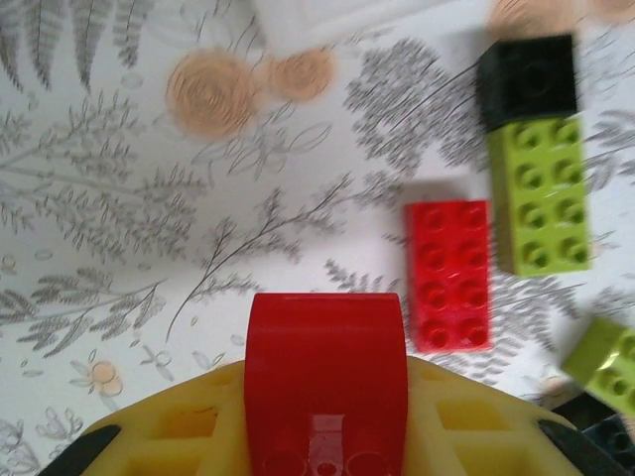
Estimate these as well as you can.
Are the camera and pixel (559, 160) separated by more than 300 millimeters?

No

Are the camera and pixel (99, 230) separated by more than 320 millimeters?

No

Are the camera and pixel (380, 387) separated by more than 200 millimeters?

No

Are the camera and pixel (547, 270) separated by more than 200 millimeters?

No

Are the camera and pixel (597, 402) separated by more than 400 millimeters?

No

